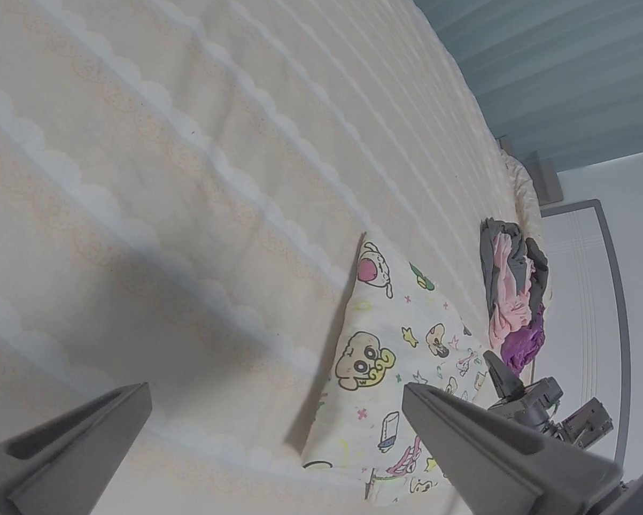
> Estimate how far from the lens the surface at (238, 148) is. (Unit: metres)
0.18 m
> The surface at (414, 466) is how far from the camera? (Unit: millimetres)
214 mm
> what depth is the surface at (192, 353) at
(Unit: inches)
6 in
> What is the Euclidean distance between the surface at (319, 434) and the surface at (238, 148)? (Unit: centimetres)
20 cm
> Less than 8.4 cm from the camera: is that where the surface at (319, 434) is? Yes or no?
no
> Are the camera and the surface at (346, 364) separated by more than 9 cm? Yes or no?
yes
